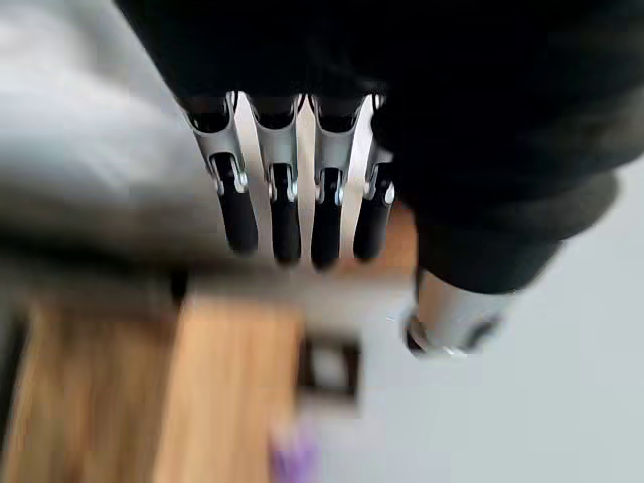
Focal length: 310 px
Which is the more distant of the point at (188, 93) and the point at (579, 427)?
A: the point at (188, 93)
B: the point at (579, 427)
Answer: B
Would you say the point at (588, 99) or the point at (294, 372) is farther from the camera?
A: the point at (588, 99)
B: the point at (294, 372)
Answer: B
Distance, the point at (235, 78) to the point at (628, 138)?
A: 21.2 cm
B: 10.3 cm
C: 14.8 cm
Answer: B
Compute the depth of the point at (628, 138) in camera coordinates.
A: 12.5 cm
B: 3.6 cm
C: 5.5 cm
D: 8.3 cm
Answer: D
From where this photo was taken, how far away is the point at (94, 390)?
A: 32.5 cm
B: 46.1 cm
Answer: B
I'd like the distance from the camera to the point at (235, 78).
A: 3.9 cm
B: 15.0 cm
C: 7.7 cm
Answer: C
Let me check the distance from the point at (188, 93) to the point at (588, 99).
A: 9.7 cm
B: 6.2 cm
Answer: A
